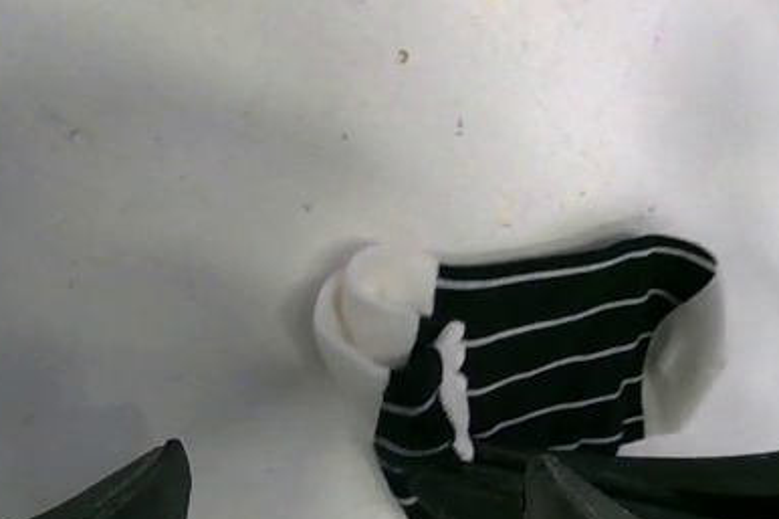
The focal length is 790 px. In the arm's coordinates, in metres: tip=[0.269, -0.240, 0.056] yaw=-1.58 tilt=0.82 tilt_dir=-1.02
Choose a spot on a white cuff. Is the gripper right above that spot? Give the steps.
White cuff: pixel (374, 307)
Where the gripper would land: (223, 378)
Gap right in the image ≈ 0.036 m
Gap up in the image ≈ 0.010 m
Image right, in the arm's axes = (cos(yaw), sin(yaw)) = (cos(-1.58), sin(-1.58)) = (-0.009, -1.000)
Image up, in the arm's axes = (-sin(yaw), cos(yaw)) = (1.000, -0.009)
Move = gap right × image right + gap up × image up = 0.036 × (-0.009, -1.000) + 0.010 × (1.000, -0.009) = (0.010, -0.036) m
Target = tip + move = (0.269, -0.240) + (0.010, -0.036) = (0.279, -0.276) m
Distance to move = √(0.010² + (-0.036)²) = 0.037 m
Lined up (within 0.02 m)? 0.037 ≥ 0.02, so no
